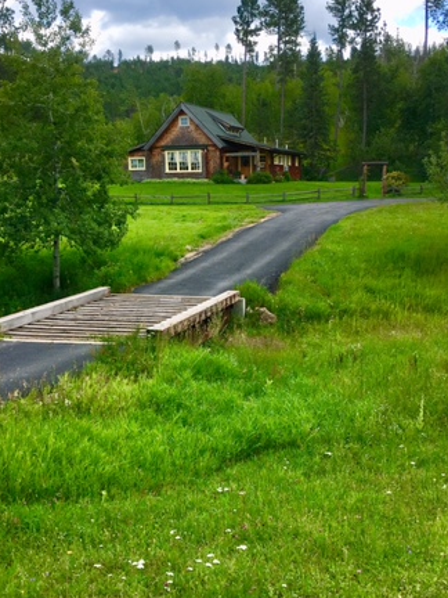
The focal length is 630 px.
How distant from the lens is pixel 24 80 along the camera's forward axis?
49.5 ft

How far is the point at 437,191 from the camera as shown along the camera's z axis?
22.2 meters

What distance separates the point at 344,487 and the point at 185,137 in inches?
2062

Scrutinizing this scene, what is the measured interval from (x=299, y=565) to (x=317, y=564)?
0.15 meters

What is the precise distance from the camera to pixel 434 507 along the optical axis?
6069mm

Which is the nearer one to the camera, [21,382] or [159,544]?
[159,544]

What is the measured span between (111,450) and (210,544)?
2009mm

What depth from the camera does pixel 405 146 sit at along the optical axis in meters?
67.3

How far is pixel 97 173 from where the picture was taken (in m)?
15.9

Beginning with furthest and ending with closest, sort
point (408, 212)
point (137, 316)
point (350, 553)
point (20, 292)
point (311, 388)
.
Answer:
1. point (408, 212)
2. point (20, 292)
3. point (137, 316)
4. point (311, 388)
5. point (350, 553)

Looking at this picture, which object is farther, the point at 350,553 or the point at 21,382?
the point at 21,382

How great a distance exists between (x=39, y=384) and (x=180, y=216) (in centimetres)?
2209

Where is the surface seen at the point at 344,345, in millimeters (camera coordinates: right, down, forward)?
(2386, 921, 12629)

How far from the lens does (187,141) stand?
56.0m

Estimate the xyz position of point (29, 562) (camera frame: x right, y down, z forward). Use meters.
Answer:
(-1.51, 2.04, 4.81)

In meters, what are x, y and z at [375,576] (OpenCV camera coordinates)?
(1.15, 2.11, 4.81)

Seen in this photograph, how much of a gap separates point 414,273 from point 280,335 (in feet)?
22.6

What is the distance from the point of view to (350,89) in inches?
2970

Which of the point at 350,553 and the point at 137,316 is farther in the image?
the point at 137,316

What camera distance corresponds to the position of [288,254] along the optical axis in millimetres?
21077

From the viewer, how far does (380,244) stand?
2165 centimetres

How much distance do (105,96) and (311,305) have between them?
7.43 meters

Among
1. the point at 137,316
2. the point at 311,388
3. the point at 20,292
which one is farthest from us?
the point at 20,292
